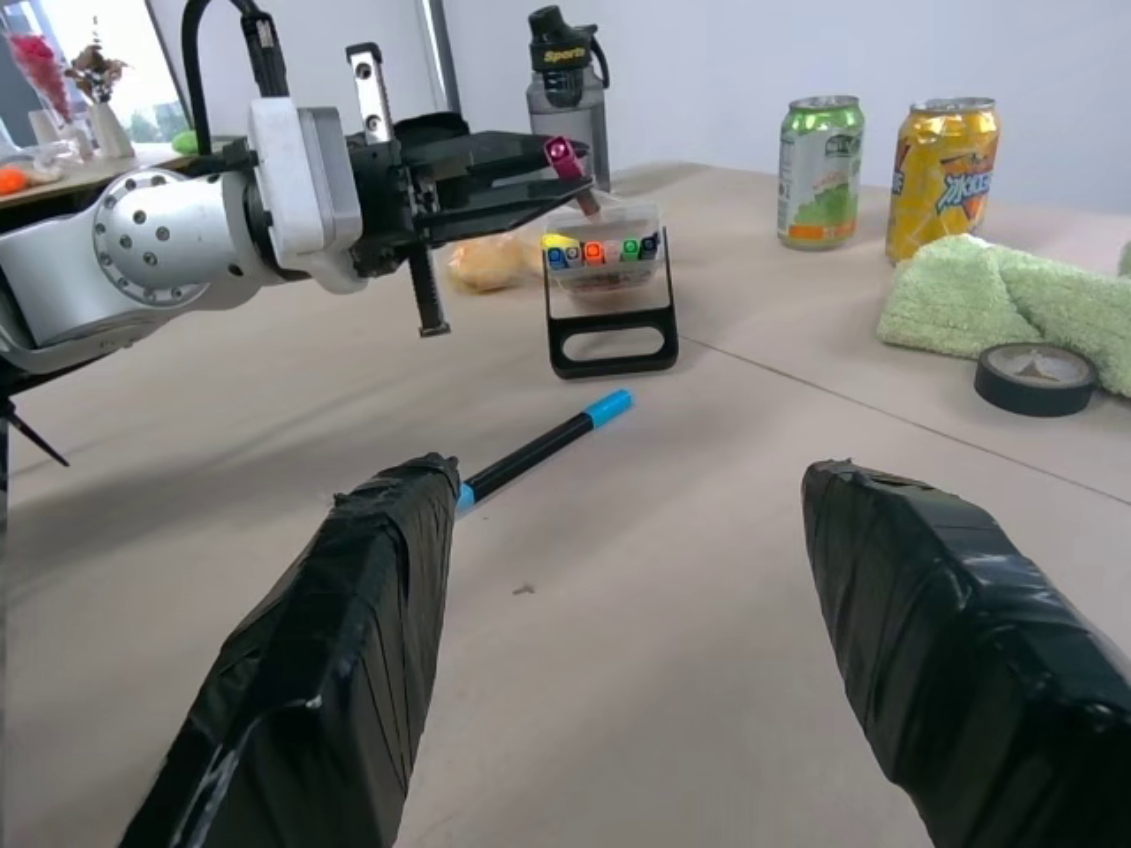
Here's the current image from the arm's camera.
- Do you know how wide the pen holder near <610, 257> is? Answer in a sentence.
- The pen holder near <610, 257> is approximately 0.076 metres in width.
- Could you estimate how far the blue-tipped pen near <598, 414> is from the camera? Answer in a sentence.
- From the lens, the blue-tipped pen near <598, 414> is about 0.366 metres away.
